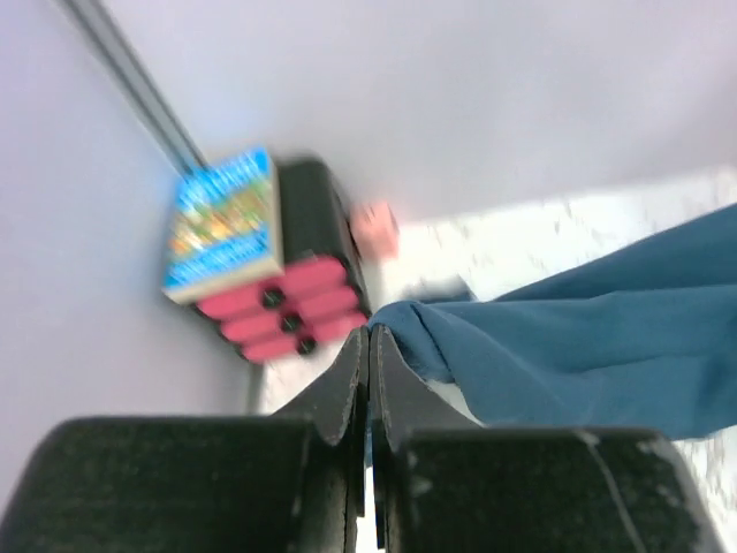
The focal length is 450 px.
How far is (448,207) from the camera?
725mm

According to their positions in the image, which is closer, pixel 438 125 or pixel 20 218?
pixel 20 218

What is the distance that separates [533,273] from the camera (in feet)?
2.124

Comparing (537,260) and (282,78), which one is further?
(537,260)

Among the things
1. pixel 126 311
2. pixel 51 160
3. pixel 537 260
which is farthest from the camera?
pixel 537 260

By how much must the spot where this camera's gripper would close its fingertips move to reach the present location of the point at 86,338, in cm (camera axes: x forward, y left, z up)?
(25.8, 26.1, -3.6)

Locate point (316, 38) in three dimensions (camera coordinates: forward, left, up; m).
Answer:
(0.509, 0.067, 0.273)

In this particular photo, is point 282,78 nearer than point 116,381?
No

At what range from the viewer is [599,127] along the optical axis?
0.616 meters

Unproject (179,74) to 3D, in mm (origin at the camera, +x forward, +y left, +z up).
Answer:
(534, 234, 244)

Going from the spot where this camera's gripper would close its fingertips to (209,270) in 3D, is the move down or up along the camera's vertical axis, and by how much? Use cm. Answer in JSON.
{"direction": "up", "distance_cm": 2.8}

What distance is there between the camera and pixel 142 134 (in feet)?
1.790

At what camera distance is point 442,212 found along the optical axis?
734 millimetres

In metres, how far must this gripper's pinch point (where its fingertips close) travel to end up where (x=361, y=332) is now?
0.016

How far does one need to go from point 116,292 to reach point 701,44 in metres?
0.716

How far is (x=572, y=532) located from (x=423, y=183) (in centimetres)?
67.7

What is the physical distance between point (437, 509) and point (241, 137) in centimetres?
64.0

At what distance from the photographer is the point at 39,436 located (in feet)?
1.132

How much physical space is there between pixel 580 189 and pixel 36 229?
0.697 m

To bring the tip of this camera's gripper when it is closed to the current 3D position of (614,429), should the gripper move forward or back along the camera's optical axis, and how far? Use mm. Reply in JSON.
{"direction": "back", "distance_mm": 115}

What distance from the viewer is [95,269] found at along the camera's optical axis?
0.433 metres

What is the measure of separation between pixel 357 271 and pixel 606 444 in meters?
0.588

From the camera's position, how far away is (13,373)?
0.333m

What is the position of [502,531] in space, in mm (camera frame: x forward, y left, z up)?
(29, -8, -16)

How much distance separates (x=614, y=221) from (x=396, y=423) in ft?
2.306

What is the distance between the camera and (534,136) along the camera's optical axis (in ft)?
2.048

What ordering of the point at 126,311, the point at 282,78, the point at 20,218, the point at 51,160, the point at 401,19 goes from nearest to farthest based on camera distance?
the point at 20,218 → the point at 51,160 → the point at 126,311 → the point at 401,19 → the point at 282,78
